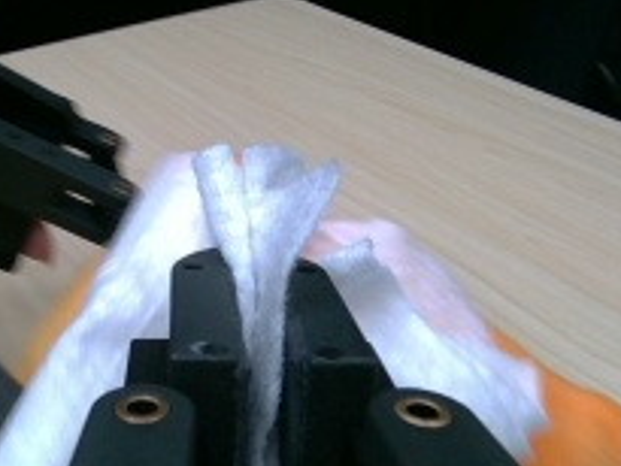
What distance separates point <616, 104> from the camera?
about 173 centimetres
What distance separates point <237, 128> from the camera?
about 44 centimetres
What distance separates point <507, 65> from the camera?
about 167 centimetres
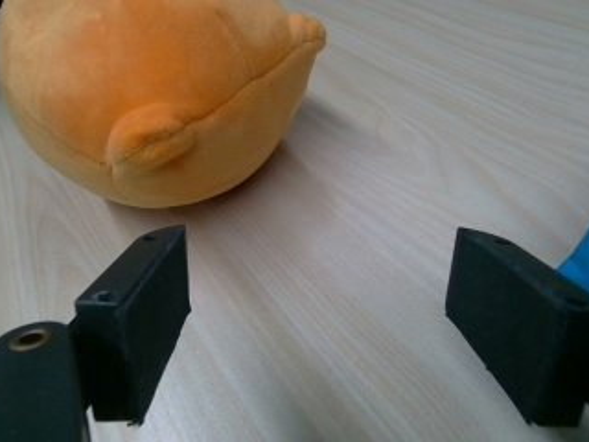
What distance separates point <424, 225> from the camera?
about 18 centimetres
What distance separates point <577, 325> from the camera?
about 6 centimetres
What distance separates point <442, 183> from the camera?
about 19 centimetres
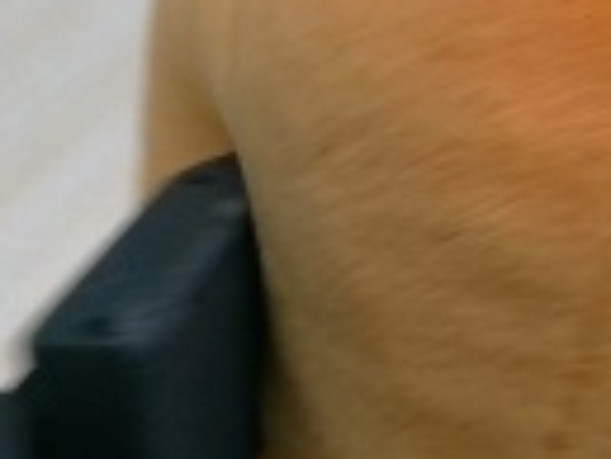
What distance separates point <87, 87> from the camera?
about 25 centimetres
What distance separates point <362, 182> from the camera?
about 7 centimetres
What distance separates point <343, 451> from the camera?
about 8 centimetres
